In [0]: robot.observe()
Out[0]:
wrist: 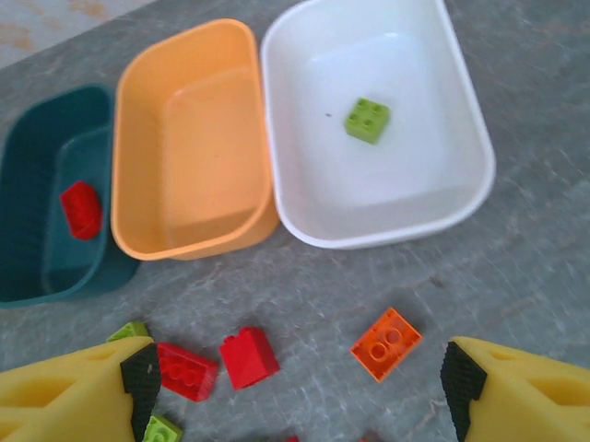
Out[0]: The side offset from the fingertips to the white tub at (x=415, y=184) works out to 4.1 inches right.
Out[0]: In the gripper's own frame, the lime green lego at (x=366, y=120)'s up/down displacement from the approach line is 0.3 inches up.
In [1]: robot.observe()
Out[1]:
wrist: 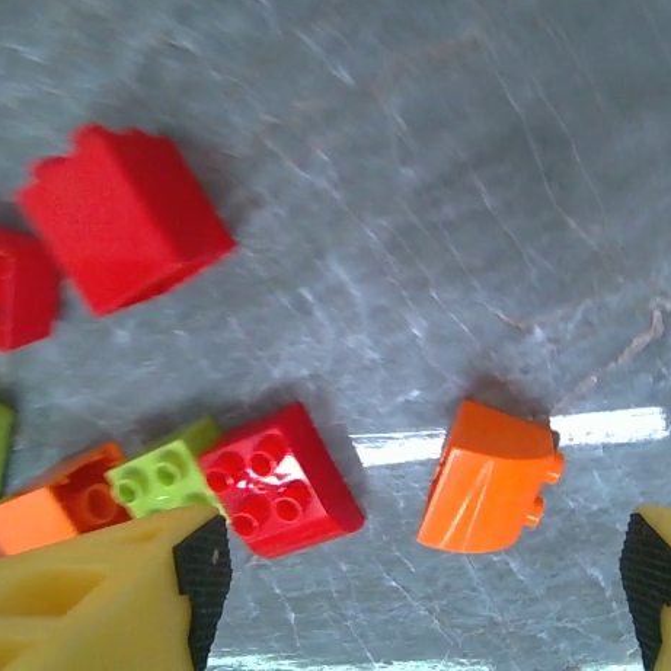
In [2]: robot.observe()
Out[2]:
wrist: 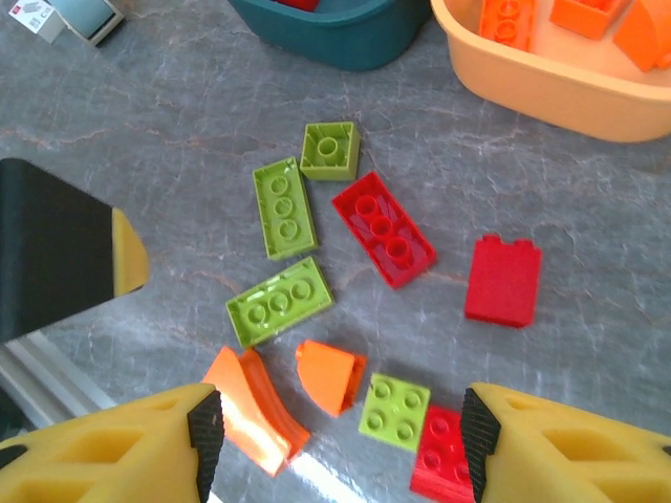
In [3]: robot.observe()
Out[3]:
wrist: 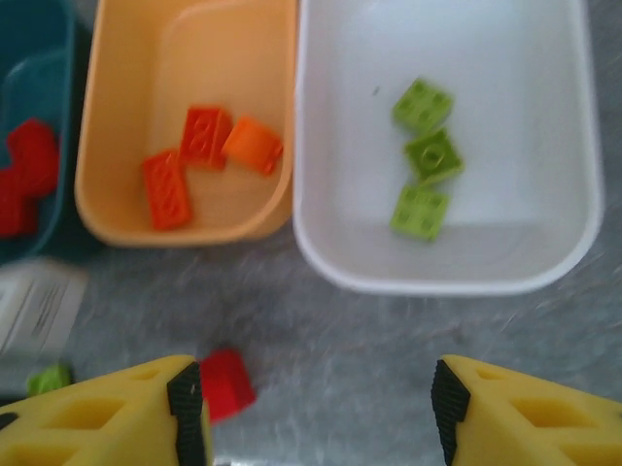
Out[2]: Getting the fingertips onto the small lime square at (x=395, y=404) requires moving 1.1 inches right, 3.7 inches down and 3.4 inches forward.
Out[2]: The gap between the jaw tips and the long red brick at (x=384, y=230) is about 6.2 inches.
